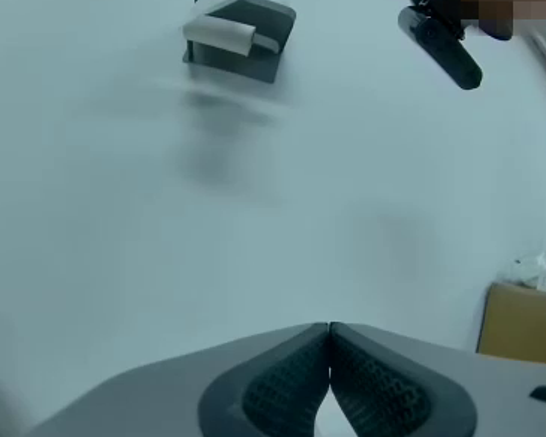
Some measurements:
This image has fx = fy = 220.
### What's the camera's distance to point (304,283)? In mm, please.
Close to 398 mm.

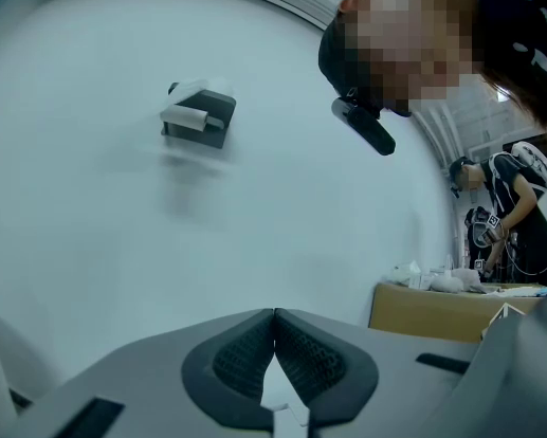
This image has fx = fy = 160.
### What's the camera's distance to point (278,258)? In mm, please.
Close to 454 mm.

